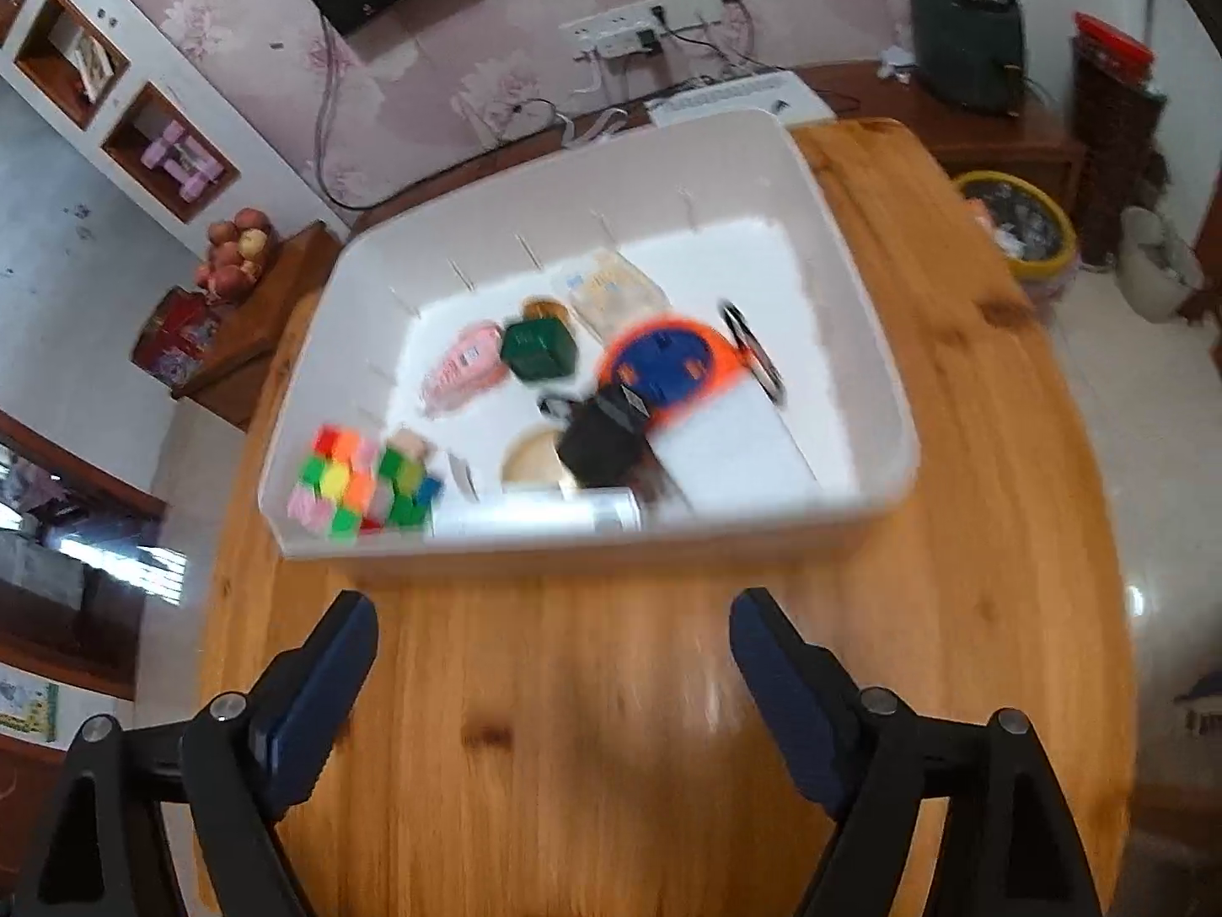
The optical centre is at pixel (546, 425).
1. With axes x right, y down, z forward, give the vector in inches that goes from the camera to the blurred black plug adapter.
(0.8, -0.3, 8.4)
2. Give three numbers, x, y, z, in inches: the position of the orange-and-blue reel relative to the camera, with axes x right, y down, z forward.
(2.2, -1.8, 9.6)
